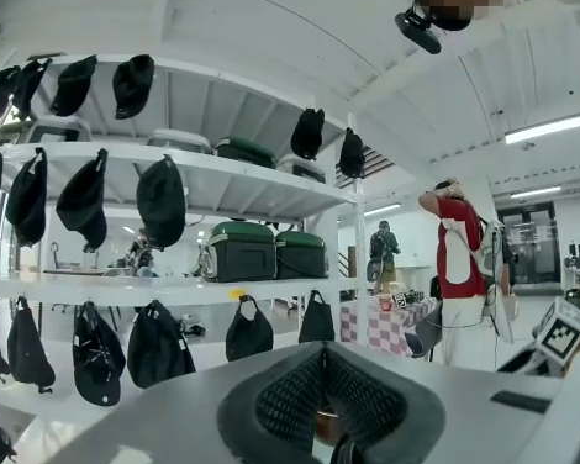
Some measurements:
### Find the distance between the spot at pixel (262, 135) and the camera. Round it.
I'd say 109 cm.

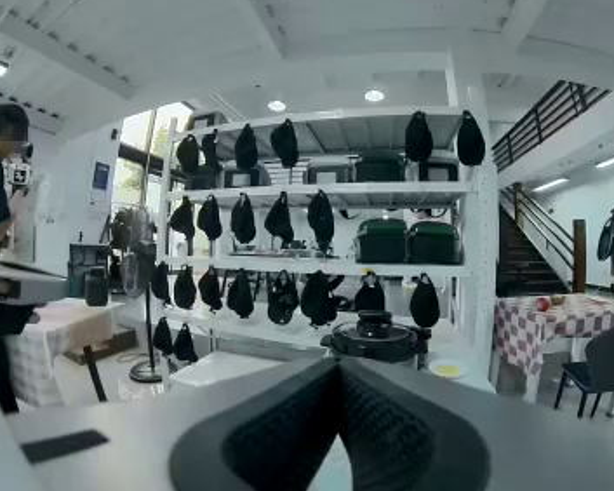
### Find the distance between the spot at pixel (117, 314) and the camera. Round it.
I'd say 144 cm.

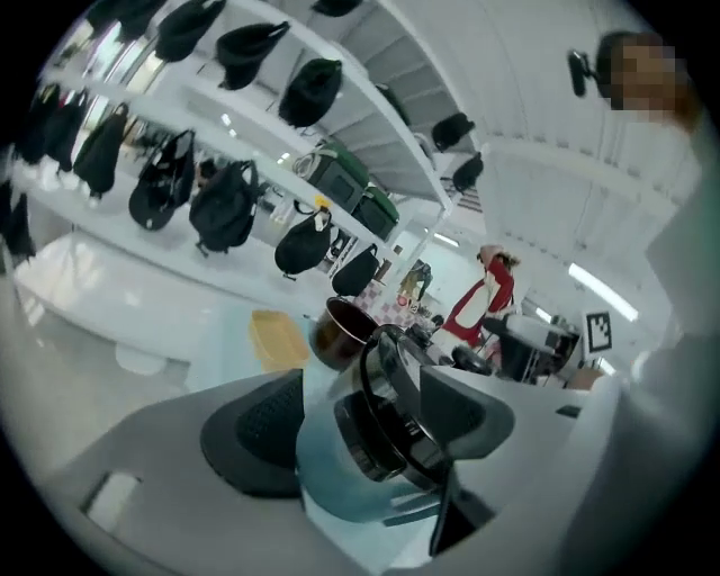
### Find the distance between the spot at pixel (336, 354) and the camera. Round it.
I'd say 42 cm.

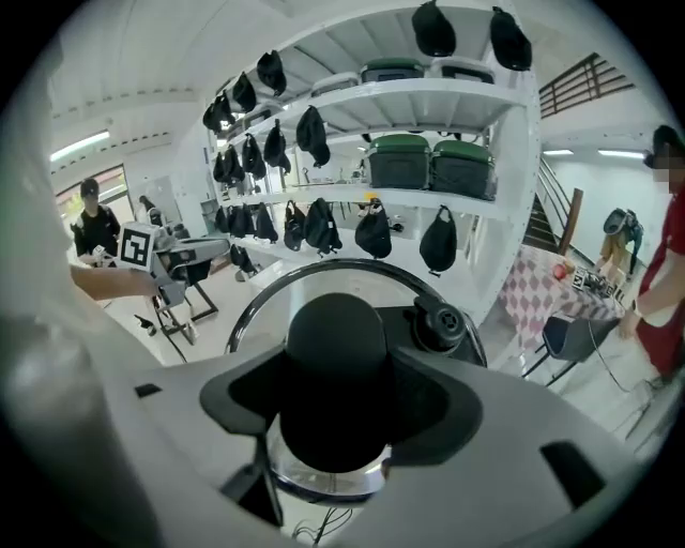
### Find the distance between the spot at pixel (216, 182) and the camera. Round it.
I'd say 108 cm.

